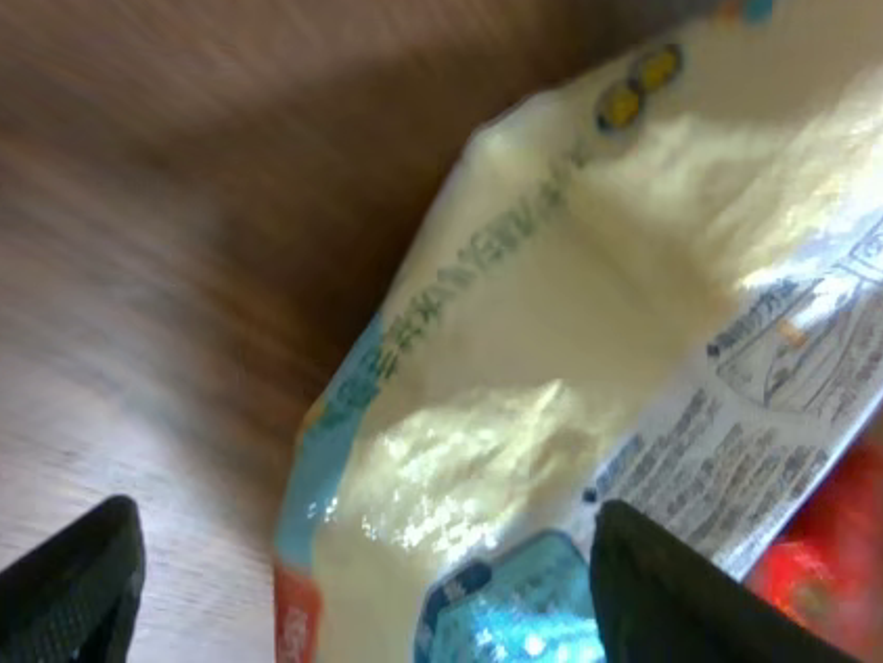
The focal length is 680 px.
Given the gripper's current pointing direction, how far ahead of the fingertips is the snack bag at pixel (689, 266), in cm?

Approximately 4.0cm

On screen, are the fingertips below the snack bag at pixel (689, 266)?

Yes

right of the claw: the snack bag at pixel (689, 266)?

Yes

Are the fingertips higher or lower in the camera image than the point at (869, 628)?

Higher

